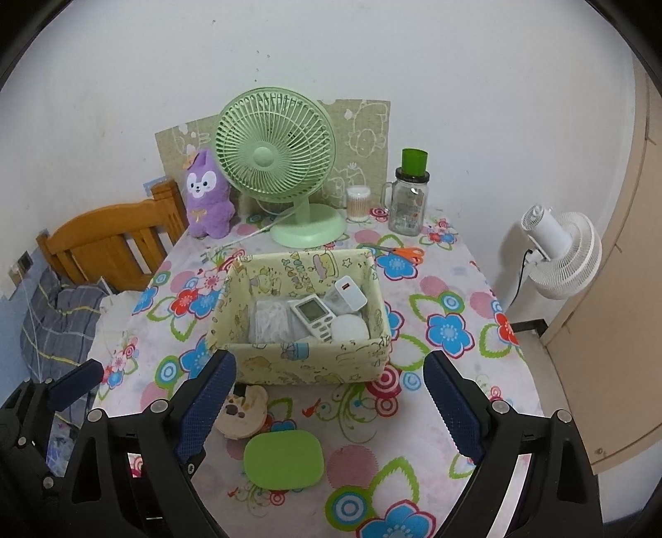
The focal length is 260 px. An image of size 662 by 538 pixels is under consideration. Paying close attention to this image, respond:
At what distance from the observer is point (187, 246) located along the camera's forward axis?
0.567m

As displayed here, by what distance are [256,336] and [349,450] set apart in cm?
19.8

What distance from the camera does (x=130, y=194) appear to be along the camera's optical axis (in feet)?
1.887

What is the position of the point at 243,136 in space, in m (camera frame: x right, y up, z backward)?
(-0.133, 0.226, -0.329)

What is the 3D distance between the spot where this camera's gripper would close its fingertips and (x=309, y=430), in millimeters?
195

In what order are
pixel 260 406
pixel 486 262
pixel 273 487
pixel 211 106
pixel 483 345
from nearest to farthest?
pixel 273 487 → pixel 260 406 → pixel 483 345 → pixel 211 106 → pixel 486 262

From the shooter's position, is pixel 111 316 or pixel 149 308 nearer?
pixel 149 308

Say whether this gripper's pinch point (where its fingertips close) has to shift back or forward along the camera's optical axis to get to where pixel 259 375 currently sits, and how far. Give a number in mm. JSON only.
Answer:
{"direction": "forward", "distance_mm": 155}

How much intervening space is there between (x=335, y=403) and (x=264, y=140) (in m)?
0.381

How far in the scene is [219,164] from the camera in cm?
39.9

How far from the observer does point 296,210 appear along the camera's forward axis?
0.534 metres

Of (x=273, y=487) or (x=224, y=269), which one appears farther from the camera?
(x=224, y=269)

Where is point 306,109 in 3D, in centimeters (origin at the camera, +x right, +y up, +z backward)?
(-3.3, 25.5, -30.9)

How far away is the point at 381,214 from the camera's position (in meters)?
0.613

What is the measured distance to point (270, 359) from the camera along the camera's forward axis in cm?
24.7

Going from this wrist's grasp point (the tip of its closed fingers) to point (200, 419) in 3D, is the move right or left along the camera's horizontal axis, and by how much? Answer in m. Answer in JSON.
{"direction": "left", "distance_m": 0.047}

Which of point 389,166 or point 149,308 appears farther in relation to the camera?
point 389,166

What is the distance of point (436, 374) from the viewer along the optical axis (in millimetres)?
95

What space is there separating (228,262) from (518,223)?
2.864ft

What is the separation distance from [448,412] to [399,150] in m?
0.610

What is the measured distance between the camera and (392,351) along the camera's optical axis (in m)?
0.339

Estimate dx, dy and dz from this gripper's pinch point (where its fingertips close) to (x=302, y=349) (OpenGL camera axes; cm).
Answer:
(-2.7, -2.8, -11.1)

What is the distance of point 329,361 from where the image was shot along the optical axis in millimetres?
254

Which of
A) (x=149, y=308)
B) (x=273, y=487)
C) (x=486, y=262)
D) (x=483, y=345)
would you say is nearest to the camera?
(x=273, y=487)

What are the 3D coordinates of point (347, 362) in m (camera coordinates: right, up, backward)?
(0.020, -0.083, -0.261)

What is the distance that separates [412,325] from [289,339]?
0.602ft

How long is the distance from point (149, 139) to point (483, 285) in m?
0.870
